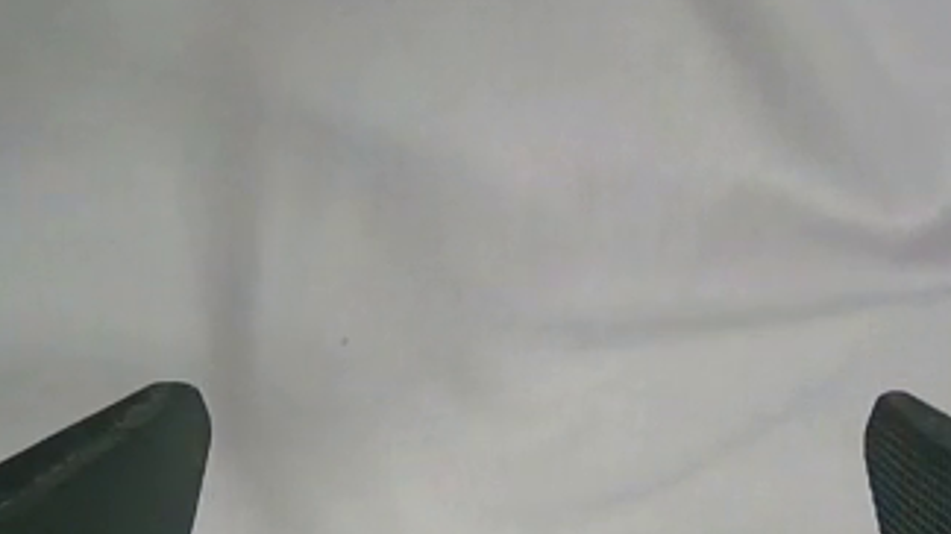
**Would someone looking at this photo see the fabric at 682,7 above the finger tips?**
Yes

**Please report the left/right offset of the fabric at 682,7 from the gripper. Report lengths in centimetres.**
Right by 2.9 centimetres

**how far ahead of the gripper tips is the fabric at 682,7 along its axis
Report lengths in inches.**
4.0 inches

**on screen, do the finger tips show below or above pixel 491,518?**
Above

